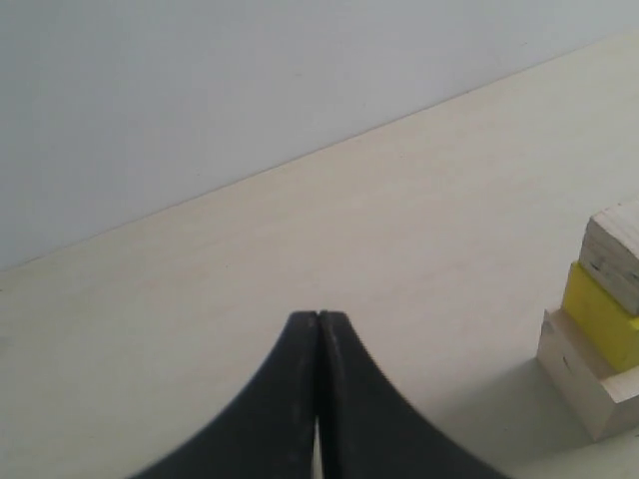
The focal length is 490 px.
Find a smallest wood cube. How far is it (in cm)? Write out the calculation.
Position in the image: (602, 394)
Edge pixels: (550, 311), (633, 426)
Size in pixels = sqrt((633 - 550)**2 + (426 - 311)**2) = 142 px
Actual size ~ 10.5 cm
Depth = focal length * actual size / size in pixels = 490 * 10.5 / 142 = 36.2 cm
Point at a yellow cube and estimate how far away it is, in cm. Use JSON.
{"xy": [606, 323], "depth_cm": 33.3}
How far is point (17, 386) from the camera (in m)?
0.553
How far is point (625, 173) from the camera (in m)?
0.561
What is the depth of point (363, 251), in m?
0.570
